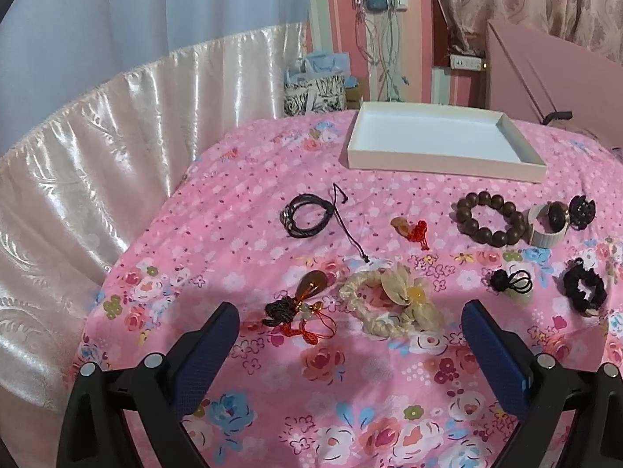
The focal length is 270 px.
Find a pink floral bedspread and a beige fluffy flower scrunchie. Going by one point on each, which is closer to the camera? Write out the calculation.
Pink floral bedspread: at (354, 425), depth ≈ 16.5 cm
Beige fluffy flower scrunchie: at (420, 316), depth ≈ 21.1 cm
Depths: 16.5 < 21.1
Answer: pink floral bedspread
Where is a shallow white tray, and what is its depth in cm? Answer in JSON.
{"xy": [410, 137], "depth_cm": 48.7}
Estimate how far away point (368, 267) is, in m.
0.278
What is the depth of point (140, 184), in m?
0.336
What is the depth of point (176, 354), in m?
0.066
